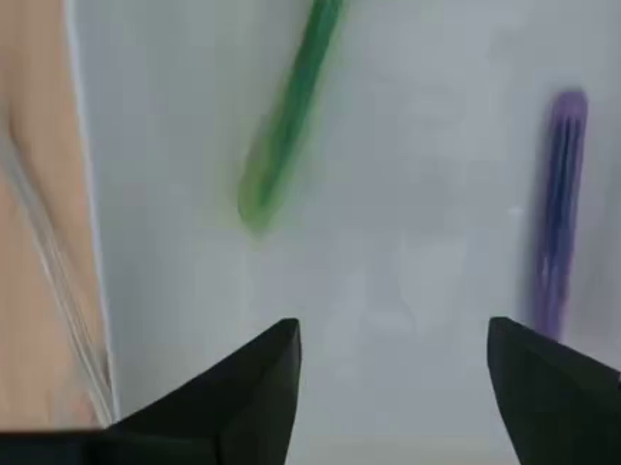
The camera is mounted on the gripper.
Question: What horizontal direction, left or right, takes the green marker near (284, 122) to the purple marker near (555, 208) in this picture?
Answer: right

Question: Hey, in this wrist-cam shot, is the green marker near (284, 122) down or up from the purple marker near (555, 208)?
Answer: up

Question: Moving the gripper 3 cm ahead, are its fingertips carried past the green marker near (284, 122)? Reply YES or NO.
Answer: NO

